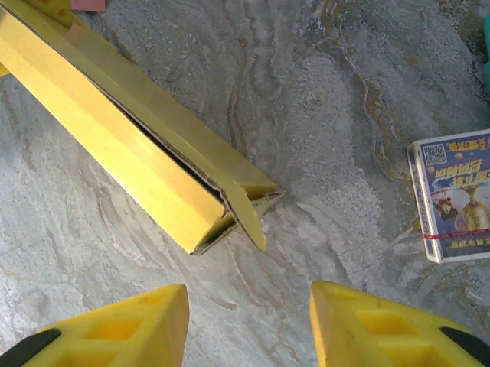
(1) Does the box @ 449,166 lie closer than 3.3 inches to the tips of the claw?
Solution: no
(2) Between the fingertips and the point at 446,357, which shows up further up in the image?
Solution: the fingertips
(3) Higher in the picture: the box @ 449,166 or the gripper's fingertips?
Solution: the box @ 449,166
